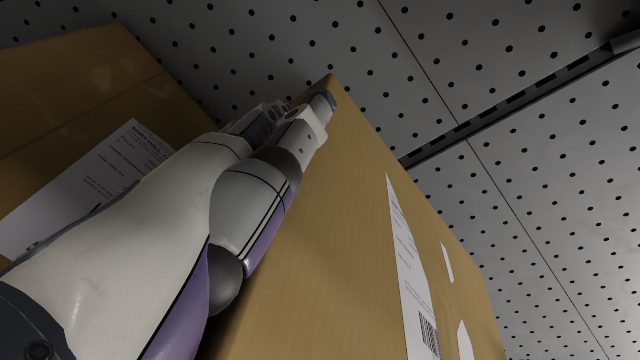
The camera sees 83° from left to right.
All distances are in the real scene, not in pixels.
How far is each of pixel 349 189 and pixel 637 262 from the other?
401 millimetres

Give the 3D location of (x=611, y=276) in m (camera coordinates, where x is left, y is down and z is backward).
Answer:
(-0.333, 0.110, -0.412)

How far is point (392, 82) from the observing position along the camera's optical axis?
31.8 cm

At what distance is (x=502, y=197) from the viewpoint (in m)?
0.371

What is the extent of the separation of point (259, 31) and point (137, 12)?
10.8cm

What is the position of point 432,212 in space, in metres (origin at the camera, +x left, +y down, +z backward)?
(-0.095, 0.028, -0.306)

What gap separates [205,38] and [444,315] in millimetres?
289

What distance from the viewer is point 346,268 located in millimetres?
149

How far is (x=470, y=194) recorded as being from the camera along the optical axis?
14.72 inches

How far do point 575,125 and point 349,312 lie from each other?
29.8cm

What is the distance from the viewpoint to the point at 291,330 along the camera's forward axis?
4.21 inches

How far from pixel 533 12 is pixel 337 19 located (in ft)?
0.489

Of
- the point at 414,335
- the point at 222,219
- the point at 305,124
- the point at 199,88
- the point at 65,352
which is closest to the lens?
the point at 65,352

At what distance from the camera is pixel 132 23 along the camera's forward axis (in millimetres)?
319

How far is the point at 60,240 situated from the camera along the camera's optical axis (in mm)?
76

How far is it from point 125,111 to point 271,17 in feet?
0.454

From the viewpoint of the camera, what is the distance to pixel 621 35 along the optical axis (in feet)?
0.863

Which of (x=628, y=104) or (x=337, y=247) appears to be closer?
(x=337, y=247)

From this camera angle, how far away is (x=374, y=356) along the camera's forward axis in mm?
135

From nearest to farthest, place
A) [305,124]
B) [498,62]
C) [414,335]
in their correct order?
[305,124] → [414,335] → [498,62]

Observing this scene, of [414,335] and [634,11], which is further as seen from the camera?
[634,11]

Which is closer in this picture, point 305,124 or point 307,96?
point 305,124

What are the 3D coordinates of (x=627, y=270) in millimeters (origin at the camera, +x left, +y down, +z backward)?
(-345, 101, -404)
